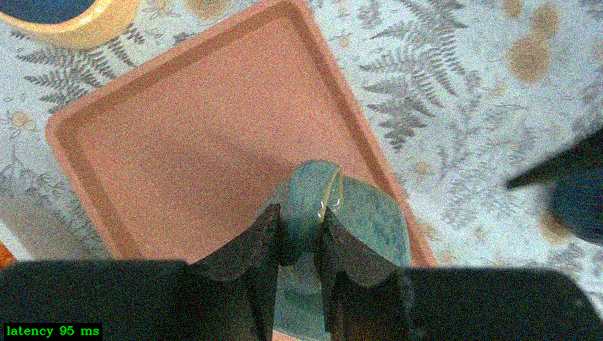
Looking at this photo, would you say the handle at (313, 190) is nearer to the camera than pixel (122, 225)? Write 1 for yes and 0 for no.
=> 1
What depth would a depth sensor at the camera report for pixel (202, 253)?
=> ~10.4 in.
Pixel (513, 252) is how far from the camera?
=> ~12.3 in.
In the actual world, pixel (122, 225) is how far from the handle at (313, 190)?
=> ~7.9 in.
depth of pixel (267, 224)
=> ~4.5 in.
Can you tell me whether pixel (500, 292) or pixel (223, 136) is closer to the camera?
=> Pixel (500, 292).
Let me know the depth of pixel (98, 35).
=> ~9.8 in.
